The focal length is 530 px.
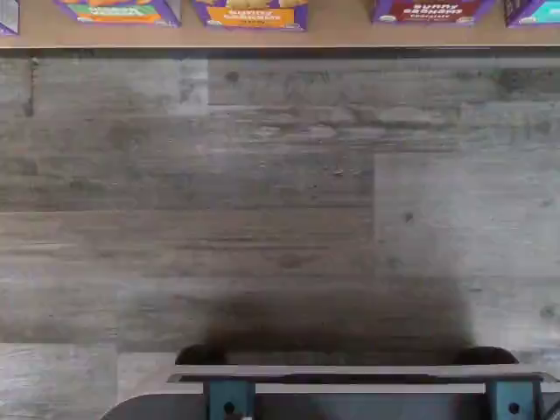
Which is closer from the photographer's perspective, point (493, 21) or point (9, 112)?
point (493, 21)

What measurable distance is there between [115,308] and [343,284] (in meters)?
0.34

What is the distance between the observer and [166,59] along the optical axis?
79.3cm

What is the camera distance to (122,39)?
72.3 cm

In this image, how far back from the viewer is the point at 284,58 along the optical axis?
788mm

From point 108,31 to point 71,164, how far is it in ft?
0.68

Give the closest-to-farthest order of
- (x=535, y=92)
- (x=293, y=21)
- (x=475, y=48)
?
(x=293, y=21)
(x=475, y=48)
(x=535, y=92)

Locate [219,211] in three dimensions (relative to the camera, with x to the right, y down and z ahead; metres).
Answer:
(-0.103, -0.013, 0.792)

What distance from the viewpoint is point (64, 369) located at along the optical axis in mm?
802

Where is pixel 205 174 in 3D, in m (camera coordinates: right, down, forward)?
(-0.124, -0.068, 0.792)

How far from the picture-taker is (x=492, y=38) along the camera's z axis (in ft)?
2.33

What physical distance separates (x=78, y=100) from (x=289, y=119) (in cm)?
31.8

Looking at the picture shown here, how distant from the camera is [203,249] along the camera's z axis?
2.604ft

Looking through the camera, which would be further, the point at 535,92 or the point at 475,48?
the point at 535,92

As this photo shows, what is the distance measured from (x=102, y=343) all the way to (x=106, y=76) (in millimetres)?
401

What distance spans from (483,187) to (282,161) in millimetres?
299

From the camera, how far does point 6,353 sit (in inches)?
31.74

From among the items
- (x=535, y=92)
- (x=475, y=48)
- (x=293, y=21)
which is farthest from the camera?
(x=535, y=92)

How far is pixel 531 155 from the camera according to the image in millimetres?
778

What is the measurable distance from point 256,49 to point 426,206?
335 millimetres

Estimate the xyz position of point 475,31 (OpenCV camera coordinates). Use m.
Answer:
(0.252, -0.252, 0.711)

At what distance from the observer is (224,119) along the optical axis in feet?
2.60

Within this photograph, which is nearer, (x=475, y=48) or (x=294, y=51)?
(x=475, y=48)
